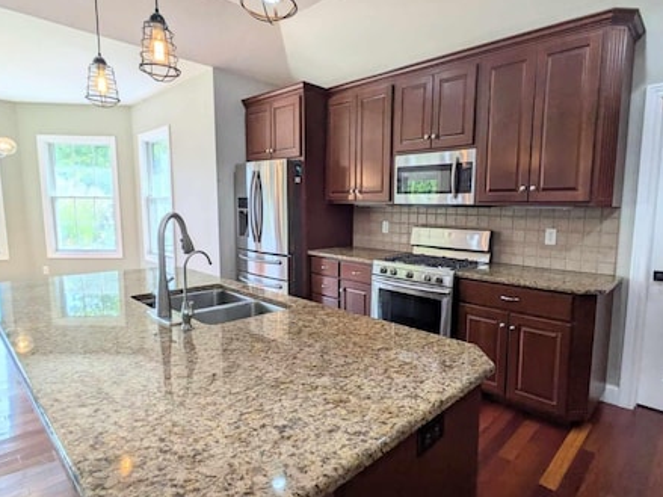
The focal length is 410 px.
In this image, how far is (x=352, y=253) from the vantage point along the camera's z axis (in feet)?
12.1

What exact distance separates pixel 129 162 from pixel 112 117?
0.62 m

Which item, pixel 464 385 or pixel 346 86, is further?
pixel 346 86

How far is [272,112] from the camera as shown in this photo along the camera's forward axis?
4.00 metres

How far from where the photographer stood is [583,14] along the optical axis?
7.75 feet

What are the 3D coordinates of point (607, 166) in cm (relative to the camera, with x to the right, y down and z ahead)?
(160, -47, 226)

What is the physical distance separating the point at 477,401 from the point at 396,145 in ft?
8.16

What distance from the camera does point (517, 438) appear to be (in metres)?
2.28

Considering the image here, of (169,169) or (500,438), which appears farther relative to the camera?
(169,169)

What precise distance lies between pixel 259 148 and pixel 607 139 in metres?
3.03

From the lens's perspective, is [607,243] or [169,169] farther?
[169,169]

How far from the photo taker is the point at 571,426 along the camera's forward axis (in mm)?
2351

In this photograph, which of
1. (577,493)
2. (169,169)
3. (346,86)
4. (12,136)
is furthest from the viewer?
(12,136)

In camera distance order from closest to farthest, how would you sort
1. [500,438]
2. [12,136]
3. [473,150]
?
[500,438], [473,150], [12,136]

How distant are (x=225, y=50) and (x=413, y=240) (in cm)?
235

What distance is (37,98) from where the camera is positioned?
5.75 m

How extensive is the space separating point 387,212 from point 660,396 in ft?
8.13

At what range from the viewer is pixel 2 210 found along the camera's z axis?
5954 millimetres

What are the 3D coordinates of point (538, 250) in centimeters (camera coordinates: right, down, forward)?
(150, 1, 284)

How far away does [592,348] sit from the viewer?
2.25 m

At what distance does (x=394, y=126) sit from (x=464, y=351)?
2425 millimetres

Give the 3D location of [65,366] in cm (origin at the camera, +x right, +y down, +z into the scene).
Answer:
(-75, 34, 125)

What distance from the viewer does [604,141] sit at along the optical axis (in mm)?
2230
